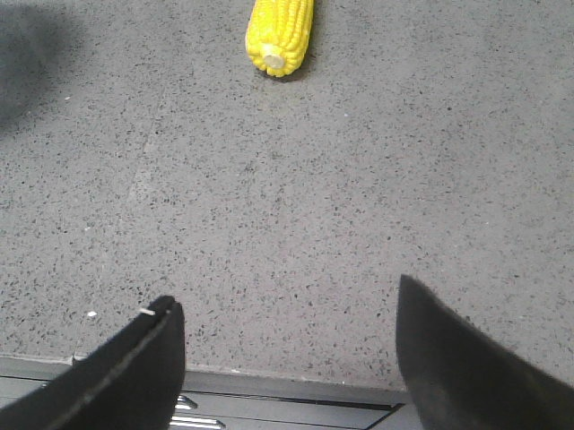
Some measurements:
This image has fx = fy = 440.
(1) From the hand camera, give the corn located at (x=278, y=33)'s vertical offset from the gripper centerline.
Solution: 7.5 centimeters up
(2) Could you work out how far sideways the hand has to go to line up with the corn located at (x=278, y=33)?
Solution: 1.0 centimeters left
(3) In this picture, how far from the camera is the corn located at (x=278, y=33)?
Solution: about 35.2 centimeters
